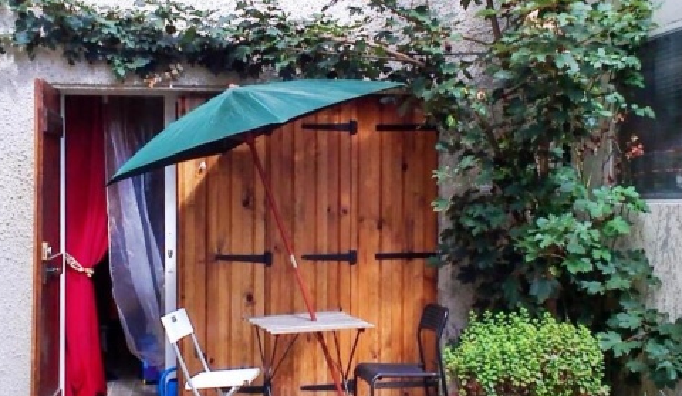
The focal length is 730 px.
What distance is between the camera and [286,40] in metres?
4.45

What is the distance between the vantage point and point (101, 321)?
5529 mm

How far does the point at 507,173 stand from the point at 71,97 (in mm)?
2995

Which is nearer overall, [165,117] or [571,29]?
[571,29]

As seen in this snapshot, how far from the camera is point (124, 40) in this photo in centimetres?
431

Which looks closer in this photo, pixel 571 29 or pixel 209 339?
pixel 571 29

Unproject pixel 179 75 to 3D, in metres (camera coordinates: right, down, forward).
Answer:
(-1.01, -0.77, 4.53)

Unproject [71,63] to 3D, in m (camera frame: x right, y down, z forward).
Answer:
(-1.64, -0.82, 4.36)

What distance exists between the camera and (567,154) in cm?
452

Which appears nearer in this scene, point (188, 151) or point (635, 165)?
point (188, 151)

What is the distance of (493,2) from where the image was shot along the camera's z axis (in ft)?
14.9

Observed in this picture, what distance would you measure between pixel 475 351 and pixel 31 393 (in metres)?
2.41

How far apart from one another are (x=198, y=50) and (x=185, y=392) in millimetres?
2159

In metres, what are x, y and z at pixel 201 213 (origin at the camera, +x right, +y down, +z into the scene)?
(-0.90, 0.10, 4.63)

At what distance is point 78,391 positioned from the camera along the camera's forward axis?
4841 millimetres

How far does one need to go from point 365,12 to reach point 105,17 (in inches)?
64.9

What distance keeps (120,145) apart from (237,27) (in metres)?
1.29

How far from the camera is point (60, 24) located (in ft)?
13.9

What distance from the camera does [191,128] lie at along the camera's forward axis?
3564 mm

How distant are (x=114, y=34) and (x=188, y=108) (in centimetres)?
65

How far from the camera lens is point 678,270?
4.02 metres
